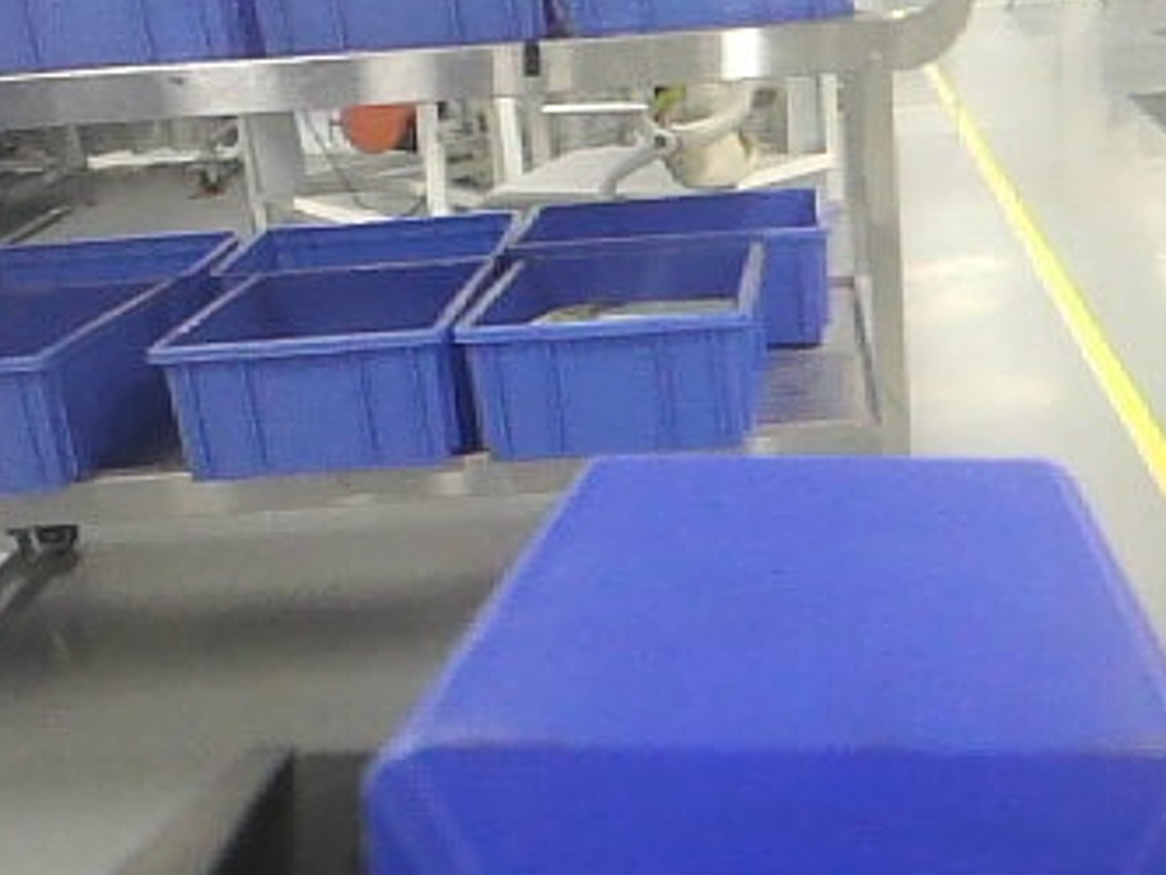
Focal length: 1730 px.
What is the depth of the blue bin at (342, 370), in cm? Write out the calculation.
Actual span ≈ 33.5 cm
Edges: (168, 383), (454, 362)
Span in pixels = √((454 − 168)² + (383 − 362)²) = 287 px
Depth = focal length × actual span ÷ span in pixels = 1730 × 33.5 ÷ 287 = 201.9 cm
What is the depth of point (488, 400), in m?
2.04
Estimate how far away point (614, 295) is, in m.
2.43
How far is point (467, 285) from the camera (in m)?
2.25
